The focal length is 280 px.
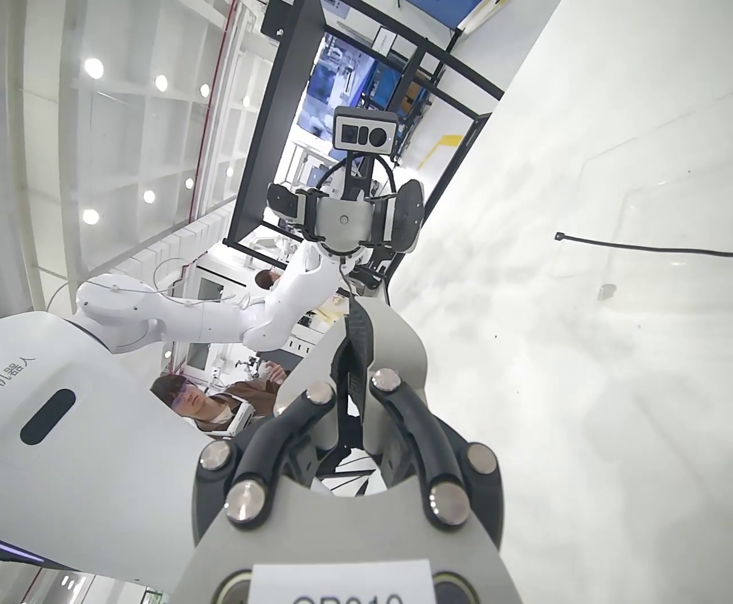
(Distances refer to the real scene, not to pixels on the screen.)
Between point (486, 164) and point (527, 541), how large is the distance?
43.9 cm

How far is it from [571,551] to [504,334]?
158mm

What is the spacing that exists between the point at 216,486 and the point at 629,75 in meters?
0.390

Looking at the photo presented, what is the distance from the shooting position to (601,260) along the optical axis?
19.1 centimetres

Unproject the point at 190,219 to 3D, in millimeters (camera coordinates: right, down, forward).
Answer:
(-2586, -1075, 4238)

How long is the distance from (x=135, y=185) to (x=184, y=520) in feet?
12.341

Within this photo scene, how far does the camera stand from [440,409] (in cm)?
29.7

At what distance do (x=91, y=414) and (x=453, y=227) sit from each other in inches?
21.72

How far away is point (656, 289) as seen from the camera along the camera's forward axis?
15.0 centimetres

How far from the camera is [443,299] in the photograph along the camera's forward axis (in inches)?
15.10

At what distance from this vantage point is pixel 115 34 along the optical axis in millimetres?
2003

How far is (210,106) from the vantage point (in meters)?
3.509

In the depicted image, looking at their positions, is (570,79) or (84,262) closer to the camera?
(570,79)

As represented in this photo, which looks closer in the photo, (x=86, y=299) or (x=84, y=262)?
(x=86, y=299)

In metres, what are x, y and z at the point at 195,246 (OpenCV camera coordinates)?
(-2.439, -0.631, 4.119)

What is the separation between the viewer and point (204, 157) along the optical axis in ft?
12.495

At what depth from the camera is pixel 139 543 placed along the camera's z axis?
0.299 metres

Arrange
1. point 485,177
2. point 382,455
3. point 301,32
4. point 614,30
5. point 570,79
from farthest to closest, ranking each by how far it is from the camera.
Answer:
point 301,32, point 485,177, point 570,79, point 614,30, point 382,455

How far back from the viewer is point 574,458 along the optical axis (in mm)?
156

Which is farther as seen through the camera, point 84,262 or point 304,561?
point 84,262

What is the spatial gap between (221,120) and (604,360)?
4670mm

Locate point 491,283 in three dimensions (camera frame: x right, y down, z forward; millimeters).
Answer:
(145, -5, 301)

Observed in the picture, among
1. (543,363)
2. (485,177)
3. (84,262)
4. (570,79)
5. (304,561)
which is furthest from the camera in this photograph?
(84,262)
